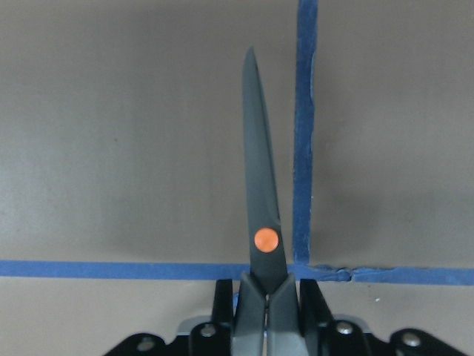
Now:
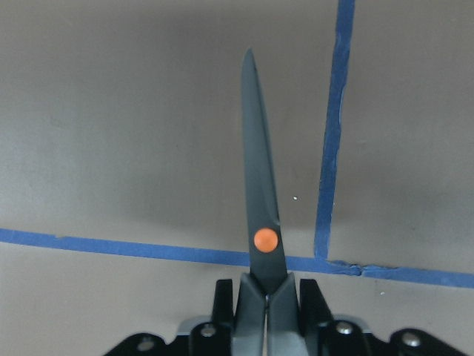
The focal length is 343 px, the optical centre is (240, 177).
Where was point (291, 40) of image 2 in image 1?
[245, 0]
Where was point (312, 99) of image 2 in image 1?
[276, 71]
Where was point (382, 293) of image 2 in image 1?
[378, 299]
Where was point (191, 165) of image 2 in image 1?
[136, 164]
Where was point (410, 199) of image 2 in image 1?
[403, 186]
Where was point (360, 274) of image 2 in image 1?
[350, 279]
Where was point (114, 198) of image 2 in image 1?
[48, 210]
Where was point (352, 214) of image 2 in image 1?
[334, 209]
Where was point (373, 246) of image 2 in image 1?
[363, 245]
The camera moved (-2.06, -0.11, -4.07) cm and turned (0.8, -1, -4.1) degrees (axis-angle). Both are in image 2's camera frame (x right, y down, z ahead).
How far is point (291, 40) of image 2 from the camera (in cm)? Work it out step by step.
Match in image 1: (245, 0)
Lens distortion: small
Without the rotation = (245, 0) rotated by (-0.8, 1, 4.1) degrees = (263, 7)
Disparity in y = 7 - 40 = -33 px
Pixels from centre = 7 - 177 = -170 px
Depth = (focal length * move down - pixels from centre * move ahead) / disparity = (343 * (-0.11) - (-170) * (-4.07)) / (-33) = (-37.73 - 691.9) / (-33) = -729.63 / (-33) = 22.1 cm
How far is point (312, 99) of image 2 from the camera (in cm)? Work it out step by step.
Match in image 1: (276, 71)
Lens distortion: small
Without the rotation = (276, 71) rotated by (-0.8, 1, 4.1) degrees = (289, 79)
Disparity in x = 289 - 312 = -23 px
Pixels from centre = 289 - 240 = 49 px
Depth = (focal length * move right - pixels from centre * move ahead) / disparity = (343 * (-2.06) - 49 * (-4.07)) / (-23) = (-706.58 - (-199.43)) / (-23) = -507.15 / (-23) = 22.1 cm
